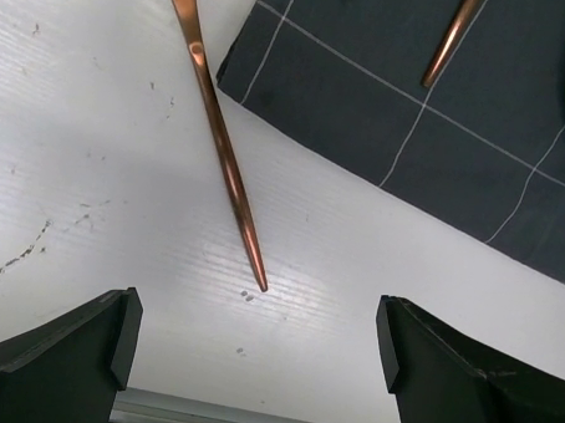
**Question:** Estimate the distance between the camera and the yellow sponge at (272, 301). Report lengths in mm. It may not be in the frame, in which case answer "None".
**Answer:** None

**Question:** please estimate depth for the spot at (111, 302)
Report lengths in mm.
**Answer:** 133

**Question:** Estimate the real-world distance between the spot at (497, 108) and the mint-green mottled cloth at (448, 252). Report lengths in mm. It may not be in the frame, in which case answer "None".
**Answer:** None

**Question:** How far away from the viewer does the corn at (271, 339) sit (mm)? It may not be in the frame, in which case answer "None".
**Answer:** None

